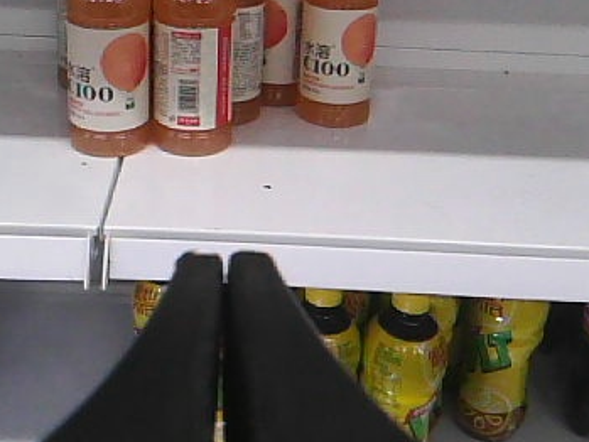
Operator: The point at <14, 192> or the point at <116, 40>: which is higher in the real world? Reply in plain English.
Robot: Of the point at <14, 192> and the point at <116, 40>, the point at <116, 40> is higher.
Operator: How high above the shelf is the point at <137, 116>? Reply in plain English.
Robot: The point at <137, 116> is 3.1 cm above the shelf.
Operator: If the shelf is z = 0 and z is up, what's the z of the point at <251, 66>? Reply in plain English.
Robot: The point at <251, 66> is 5.2 cm above the shelf.
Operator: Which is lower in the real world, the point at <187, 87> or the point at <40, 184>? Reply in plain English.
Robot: The one that's lower is the point at <40, 184>.
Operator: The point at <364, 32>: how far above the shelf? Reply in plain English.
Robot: Relative to the shelf, the height of the point at <364, 32> is 8.4 cm.
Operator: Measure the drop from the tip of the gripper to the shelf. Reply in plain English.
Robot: To bring its tips level with the shelf, the hand must descend 22.6 cm.
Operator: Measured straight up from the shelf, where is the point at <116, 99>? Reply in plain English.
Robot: Measured up from the shelf, the point at <116, 99> is at 4.8 cm.
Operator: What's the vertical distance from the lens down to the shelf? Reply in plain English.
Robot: The lens's height over the shelf is 30.3 cm.
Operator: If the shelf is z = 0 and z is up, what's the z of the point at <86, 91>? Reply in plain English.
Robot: The point at <86, 91> is 5.4 cm above the shelf.
